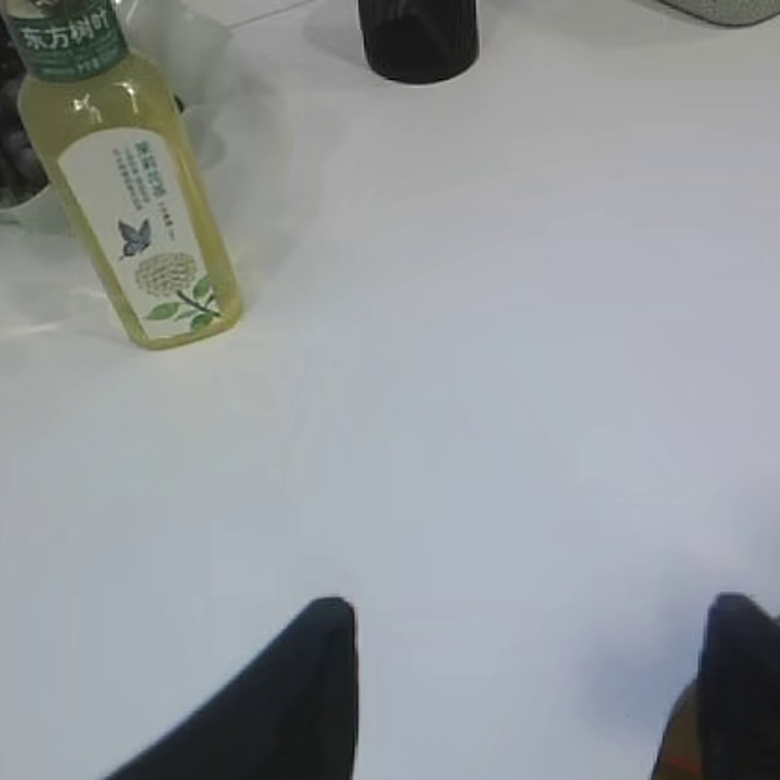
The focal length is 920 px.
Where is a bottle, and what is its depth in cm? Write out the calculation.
Location: (97, 111)
Edge pixels: (55, 186), (187, 139)
Span in pixels = √((187 − 55)² + (186 − 139)²) = 140 px
Real span ≈ 5.8 cm
Depth = focal length × real span ÷ span in pixels = 920 × 5.8 ÷ 140 = 38.1 cm
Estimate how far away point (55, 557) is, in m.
0.403
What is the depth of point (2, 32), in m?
0.540
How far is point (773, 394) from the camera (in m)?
0.450
